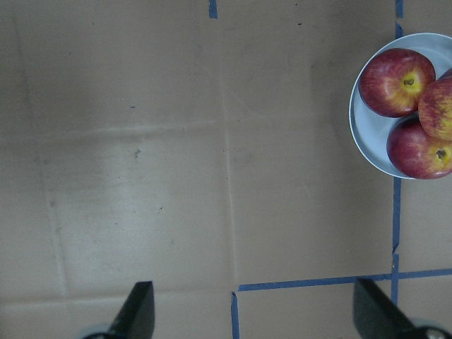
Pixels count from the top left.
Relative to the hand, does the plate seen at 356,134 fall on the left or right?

Easy: right.

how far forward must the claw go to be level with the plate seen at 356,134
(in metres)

Around 0.274 metres forward.

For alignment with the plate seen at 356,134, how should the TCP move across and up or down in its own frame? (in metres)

Shift 0.155 metres right and 0.079 metres up.

